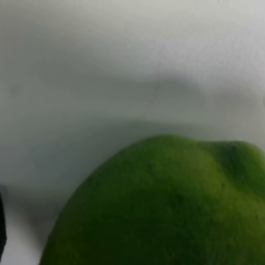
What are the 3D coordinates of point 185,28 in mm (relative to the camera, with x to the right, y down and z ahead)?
(16, -31, 101)

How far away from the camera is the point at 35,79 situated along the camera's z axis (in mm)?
105

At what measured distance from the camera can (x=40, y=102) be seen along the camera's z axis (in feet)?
0.35

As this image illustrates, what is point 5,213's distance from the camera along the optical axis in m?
0.11

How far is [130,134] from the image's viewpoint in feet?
0.36

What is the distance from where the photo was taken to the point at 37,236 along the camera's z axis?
4.66 inches

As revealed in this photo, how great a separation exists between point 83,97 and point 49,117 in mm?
13

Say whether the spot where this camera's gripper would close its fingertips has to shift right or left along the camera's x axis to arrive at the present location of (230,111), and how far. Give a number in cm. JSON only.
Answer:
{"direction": "right", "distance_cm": 3.1}

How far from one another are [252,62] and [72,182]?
6.9 centimetres

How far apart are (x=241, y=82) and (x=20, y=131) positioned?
72mm

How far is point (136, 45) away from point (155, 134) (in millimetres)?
29

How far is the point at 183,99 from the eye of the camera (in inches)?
4.16

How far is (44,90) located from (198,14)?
0.05 meters

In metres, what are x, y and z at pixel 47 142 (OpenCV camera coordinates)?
(-0.028, 0.003, 0.110)

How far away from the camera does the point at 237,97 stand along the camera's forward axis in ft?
0.34

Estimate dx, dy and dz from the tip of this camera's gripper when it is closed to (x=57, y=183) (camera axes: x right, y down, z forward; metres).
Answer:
(-0.025, -0.013, -0.007)

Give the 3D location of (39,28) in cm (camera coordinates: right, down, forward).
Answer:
(-2.8, -3.1, 10.2)

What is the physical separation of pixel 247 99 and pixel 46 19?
0.07 meters

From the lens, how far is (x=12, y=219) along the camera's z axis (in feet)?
0.36

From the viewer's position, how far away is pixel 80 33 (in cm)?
10.2

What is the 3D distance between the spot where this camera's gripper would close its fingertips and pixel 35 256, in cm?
3.7
